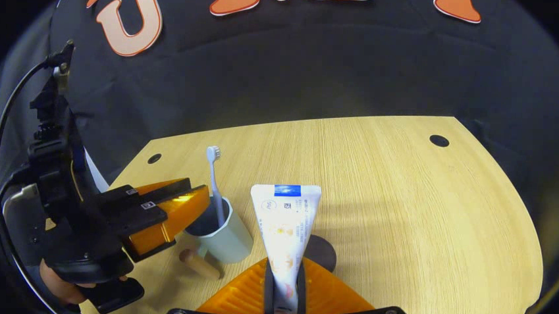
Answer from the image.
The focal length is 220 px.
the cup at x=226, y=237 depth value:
9.6 inches
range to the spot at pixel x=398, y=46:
14.4 inches
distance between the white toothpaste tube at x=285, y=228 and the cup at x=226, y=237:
6.4 inches
